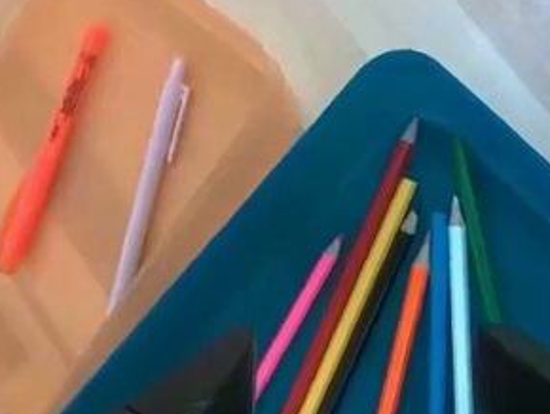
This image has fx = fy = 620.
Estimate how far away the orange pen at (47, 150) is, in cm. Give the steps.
Actual span ≈ 14.3 cm
Edges: (3, 272), (94, 23)
Span in the image = sqrt((94 - 3)^2 + (272 - 23)^2) = 265 px
Distance = focal length * actual span / span in the image = 620 * 14.3 / 265 = 33.5 cm
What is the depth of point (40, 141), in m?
0.329
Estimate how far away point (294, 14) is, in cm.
28.8
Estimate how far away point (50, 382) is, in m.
0.332
